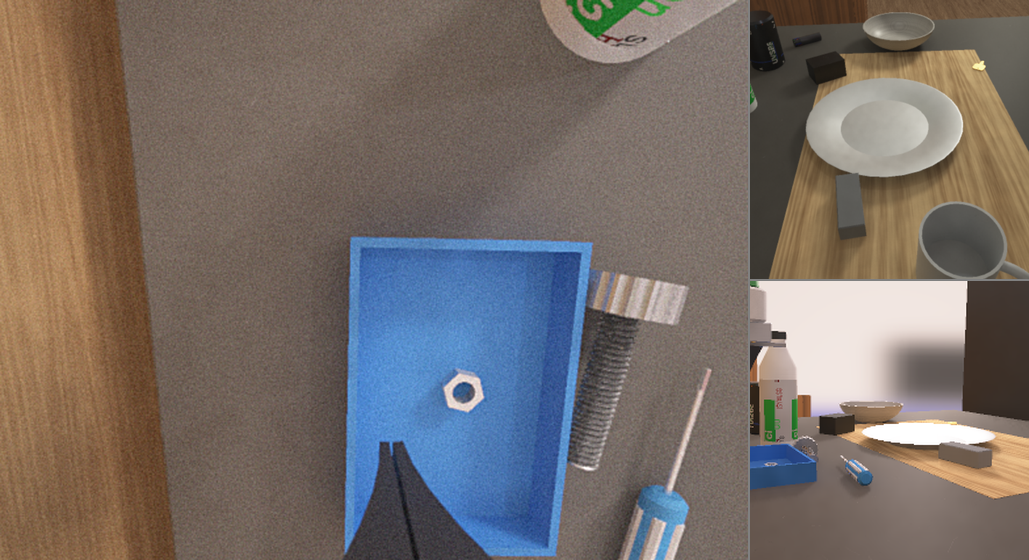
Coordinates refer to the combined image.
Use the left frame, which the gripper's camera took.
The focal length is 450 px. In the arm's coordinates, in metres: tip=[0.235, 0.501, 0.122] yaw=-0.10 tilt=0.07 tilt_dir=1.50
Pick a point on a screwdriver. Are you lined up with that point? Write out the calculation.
Screwdriver: pixel (653, 539)
Spot straight below the gripper: (373, 364)
Offset right in the picture ≈ 0.128 m
Offset up in the picture ≈ -0.082 m
Picture right, in the arm's axes = (cos(yaw), sin(yaw)) = (cos(-0.10), sin(-0.10)) = (0.995, -0.100)
Picture up, in the arm's axes = (-sin(yaw), cos(yaw)) = (0.100, 0.995)
Move = offset right * picture right + offset up * picture up = 0.128 * (0.995, -0.100) + (-0.082) * (0.100, 0.995) = (0.119, -0.094) m
Target = tip + move = (0.235, 0.501) + (0.119, -0.094) = (0.354, 0.407) m
Length of the move = sqrt(0.119^2 + (-0.094)^2) = 0.152 m
Lined up (within 0.02 m)? 0.152 >= 0.02, so no
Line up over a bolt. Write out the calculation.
Bolt: pixel (614, 353)
Spot straight below the gripper: (373, 364)
Offset right in the picture ≈ 0.098 m
Offset up in the picture ≈ 0.010 m
Picture right, in the arm's axes = (cos(yaw), sin(yaw)) = (cos(-0.10), sin(-0.10)) = (0.995, -0.100)
Picture up, in the arm's axes = (-sin(yaw), cos(yaw)) = (0.100, 0.995)
Move = offset right * picture right + offset up * picture up = 0.098 * (0.995, -0.100) + 0.010 * (0.100, 0.995) = (0.099, 0.000) m
Target = tip + move = (0.235, 0.501) + (0.099, 0.000) = (0.334, 0.501) m
Length of the move = sqrt(0.099^2 + 0.000^2) = 0.099 m
Already lined up (within 0.02 m)? 0.099 >= 0.02, so no
